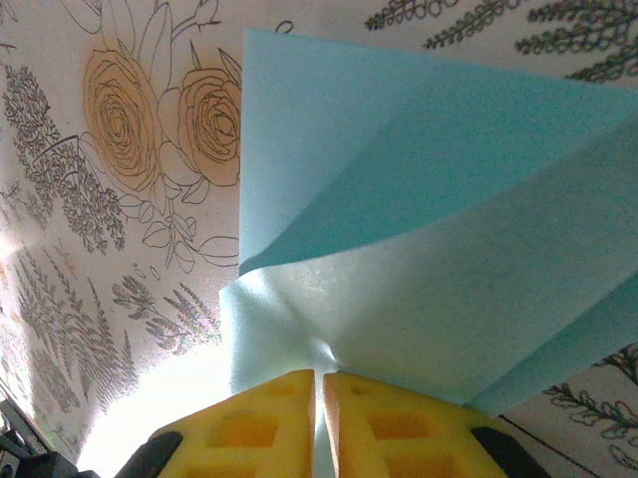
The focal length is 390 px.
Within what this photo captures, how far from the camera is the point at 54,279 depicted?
19.1 cm

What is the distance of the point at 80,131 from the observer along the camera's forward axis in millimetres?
126

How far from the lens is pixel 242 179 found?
86 millimetres

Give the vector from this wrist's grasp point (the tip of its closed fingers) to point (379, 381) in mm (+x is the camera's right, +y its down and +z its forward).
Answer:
(11, -6, -12)

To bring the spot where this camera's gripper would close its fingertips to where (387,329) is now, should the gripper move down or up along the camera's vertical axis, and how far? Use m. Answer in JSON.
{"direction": "up", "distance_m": 0.018}

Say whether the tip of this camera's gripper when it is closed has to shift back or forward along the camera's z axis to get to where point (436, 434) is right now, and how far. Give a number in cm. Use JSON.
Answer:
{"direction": "back", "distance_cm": 3.0}

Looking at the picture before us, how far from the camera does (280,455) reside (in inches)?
2.22

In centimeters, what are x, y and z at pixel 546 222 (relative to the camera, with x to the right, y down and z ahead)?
(3.2, -0.2, 5.5)

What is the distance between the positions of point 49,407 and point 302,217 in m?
0.339

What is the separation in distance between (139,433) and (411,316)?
18.0 centimetres

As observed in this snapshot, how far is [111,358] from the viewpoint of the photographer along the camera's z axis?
0.589 ft

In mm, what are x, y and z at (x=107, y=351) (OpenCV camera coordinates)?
(-100, 52, 179)

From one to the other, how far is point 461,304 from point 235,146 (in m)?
0.056

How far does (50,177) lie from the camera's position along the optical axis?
6.00 inches

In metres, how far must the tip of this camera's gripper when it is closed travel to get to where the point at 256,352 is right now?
0.022

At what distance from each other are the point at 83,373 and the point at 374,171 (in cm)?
22.2

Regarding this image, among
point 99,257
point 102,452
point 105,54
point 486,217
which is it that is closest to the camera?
point 486,217

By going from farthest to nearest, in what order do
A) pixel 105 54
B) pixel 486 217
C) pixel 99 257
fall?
1. pixel 99 257
2. pixel 105 54
3. pixel 486 217

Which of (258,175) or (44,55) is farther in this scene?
(44,55)

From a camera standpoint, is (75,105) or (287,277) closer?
(287,277)

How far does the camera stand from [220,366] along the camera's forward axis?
0.394 ft

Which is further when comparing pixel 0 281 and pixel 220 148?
pixel 0 281

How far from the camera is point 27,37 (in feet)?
0.411

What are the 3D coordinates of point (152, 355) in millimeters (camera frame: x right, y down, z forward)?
(-66, 45, 149)

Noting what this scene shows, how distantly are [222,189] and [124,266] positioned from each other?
0.070 m

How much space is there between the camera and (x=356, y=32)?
0.061m

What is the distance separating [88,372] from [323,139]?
20.8 centimetres
